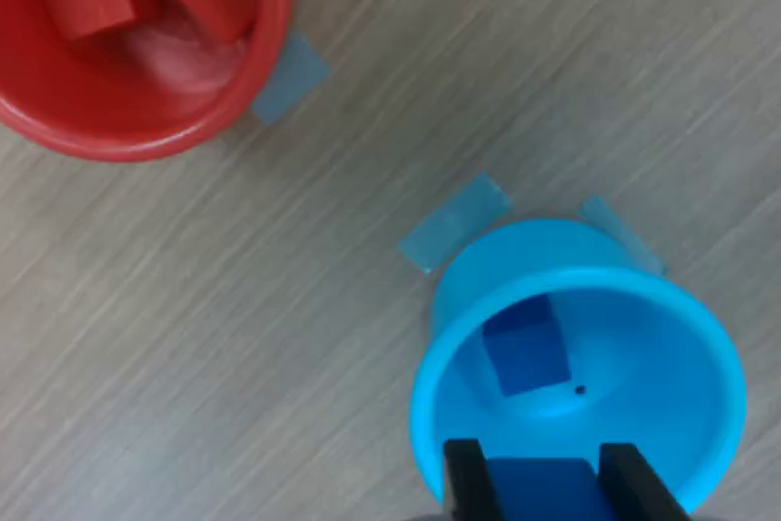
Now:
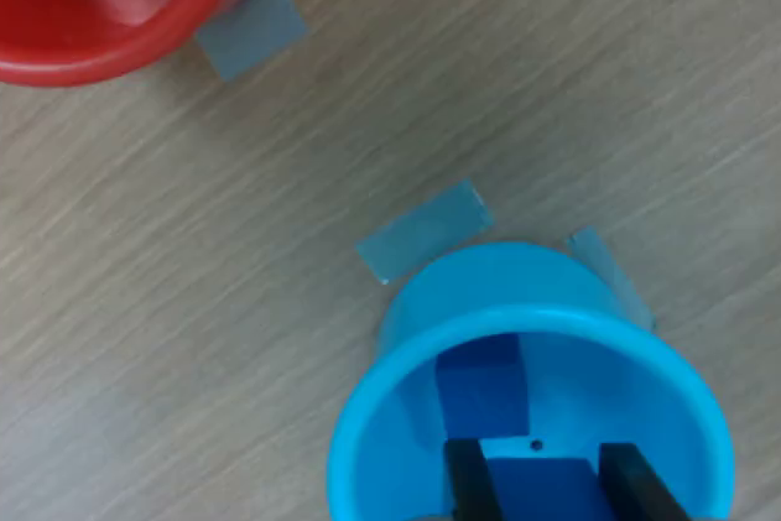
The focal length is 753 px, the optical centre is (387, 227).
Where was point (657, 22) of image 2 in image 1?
[623, 14]
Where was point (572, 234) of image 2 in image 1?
[581, 204]
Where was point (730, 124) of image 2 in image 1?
[700, 88]
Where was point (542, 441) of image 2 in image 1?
[584, 385]
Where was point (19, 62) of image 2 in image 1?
[120, 145]
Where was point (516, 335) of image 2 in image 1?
[546, 297]
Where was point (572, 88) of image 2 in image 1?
[560, 81]
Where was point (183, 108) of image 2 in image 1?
[235, 153]
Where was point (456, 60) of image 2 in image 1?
[457, 74]
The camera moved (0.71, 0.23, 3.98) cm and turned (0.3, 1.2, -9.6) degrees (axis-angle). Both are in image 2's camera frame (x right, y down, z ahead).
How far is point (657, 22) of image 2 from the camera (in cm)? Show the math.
Match in image 1: (623, 14)
Lens distortion: small
Without the rotation = (623, 14) rotated by (-0.3, -1.2, 9.6) degrees = (637, 60)
Shift in y = 60 - 22 = 38 px
Pixels from centre = 60 - 227 = -167 px
Depth = (focal length * move down - pixels from centre * move ahead) / shift = (753 * 0.23 - (-167) * 3.98) / 38 = (173.19 - (-664.66)) / 38 = 837.85 / 38 = 22.0 cm
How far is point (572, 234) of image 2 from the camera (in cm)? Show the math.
Match in image 1: (581, 204)
Lens distortion: small
Without the rotation = (581, 204) rotated by (-0.3, -1.2, 9.6) degrees = (565, 239)
Shift in x = 565 - 572 = -7 px, too small to triangulate
Depth by eye ≈ 24.4 cm
